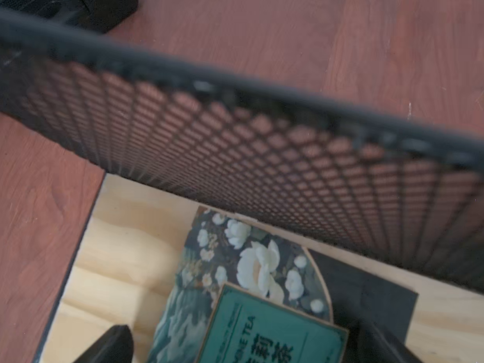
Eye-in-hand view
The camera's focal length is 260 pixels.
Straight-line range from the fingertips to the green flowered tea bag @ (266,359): 0.8 cm.
